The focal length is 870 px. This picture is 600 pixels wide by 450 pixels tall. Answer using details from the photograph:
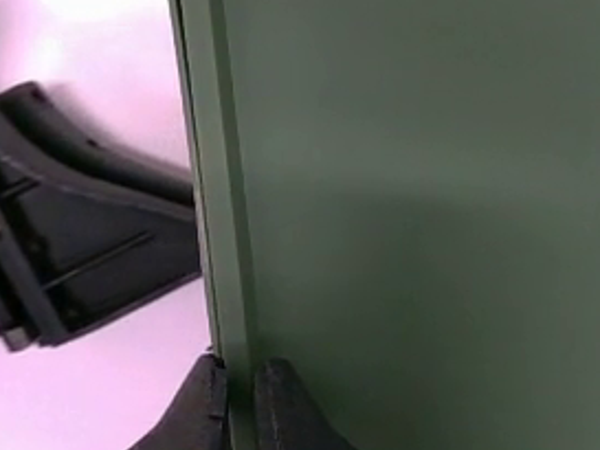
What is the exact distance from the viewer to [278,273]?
146 millimetres

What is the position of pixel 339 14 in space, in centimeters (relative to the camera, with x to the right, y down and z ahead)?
(0.6, -3.4, 13.9)

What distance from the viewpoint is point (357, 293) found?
14.5 cm

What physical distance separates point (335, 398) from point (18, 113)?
25.2 centimetres

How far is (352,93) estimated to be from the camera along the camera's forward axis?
0.141 m

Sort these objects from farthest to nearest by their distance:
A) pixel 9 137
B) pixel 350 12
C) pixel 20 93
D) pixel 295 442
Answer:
pixel 20 93 → pixel 9 137 → pixel 350 12 → pixel 295 442

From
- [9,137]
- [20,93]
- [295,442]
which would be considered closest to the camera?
[295,442]

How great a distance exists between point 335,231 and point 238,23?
0.124 feet

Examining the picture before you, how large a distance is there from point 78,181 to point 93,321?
0.183ft

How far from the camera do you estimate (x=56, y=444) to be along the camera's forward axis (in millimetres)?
426

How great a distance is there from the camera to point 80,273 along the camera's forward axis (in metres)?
0.334

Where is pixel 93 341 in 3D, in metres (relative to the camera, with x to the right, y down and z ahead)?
(-0.100, 0.056, 0.412)

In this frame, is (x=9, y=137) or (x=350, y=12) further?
(x=9, y=137)

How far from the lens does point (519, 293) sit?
0.467ft

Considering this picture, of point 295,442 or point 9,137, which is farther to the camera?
point 9,137

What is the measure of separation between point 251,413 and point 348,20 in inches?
2.62

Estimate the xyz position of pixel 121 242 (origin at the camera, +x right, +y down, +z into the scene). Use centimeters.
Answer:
(-6.9, 0.7, 33.3)

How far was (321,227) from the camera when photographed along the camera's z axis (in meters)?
0.144

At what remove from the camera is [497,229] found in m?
0.141

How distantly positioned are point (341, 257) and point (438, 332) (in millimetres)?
20

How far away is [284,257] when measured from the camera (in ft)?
0.478

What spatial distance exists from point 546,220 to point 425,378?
33 mm
